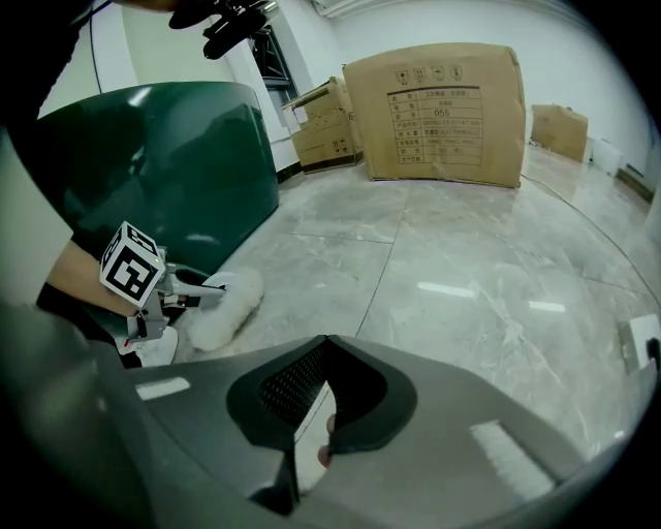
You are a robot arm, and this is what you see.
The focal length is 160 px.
How much distance lies between pixel 451,181 and pixel 211,346, point to point, in cm? Leave out the unit.
77.8

Pixel 442,240 to pixel 289,246, how far, in cm? Leave out the unit.
34.7

How far apart, point to point, are pixel 327,273 and pixel 463,177, in cm? Leave out the unit.
54.1

Give the depth of pixel 463,177 relative to the camera. (in cm) Leave out the unit.
37.8

How far away from the viewer does pixel 376,330 sit, in cm? Leave out the unit.
18.8

Which one is farther, camera-wise: pixel 211,346 or pixel 451,181?
pixel 451,181

How far is pixel 289,246 from me, looking through this camera, in cm? Leave out the unit.
39.8

